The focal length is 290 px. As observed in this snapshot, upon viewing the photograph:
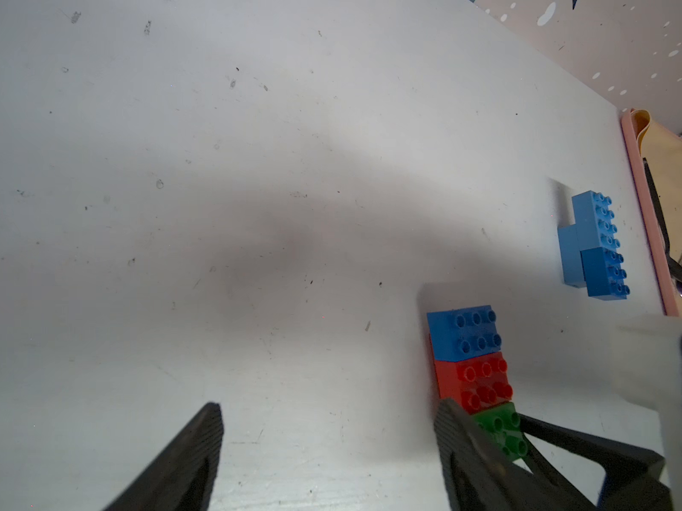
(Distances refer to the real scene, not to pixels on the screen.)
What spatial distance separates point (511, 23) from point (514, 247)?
14.39 inches

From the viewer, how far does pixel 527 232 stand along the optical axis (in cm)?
33.7

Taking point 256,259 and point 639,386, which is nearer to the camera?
point 256,259

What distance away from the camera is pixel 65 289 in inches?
5.74

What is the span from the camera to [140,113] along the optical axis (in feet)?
0.591

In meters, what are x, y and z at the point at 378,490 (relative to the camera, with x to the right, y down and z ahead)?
(0.025, 0.149, 0.198)

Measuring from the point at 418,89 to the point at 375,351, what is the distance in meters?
0.255

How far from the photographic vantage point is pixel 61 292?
0.474 ft

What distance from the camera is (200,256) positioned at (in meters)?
0.179

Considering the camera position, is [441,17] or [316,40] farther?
[441,17]

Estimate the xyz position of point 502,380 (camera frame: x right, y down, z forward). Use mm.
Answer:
(116, 84, 216)

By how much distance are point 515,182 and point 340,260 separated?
0.255 metres

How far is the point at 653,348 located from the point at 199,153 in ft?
1.899

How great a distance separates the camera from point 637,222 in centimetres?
46.4

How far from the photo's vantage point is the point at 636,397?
0.358m

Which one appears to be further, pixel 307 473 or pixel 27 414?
pixel 307 473

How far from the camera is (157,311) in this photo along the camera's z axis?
16.2 cm

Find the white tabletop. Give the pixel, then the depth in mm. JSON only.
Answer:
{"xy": [184, 177], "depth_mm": 184}

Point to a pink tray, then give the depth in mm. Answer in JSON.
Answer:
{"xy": [641, 199], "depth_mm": 479}
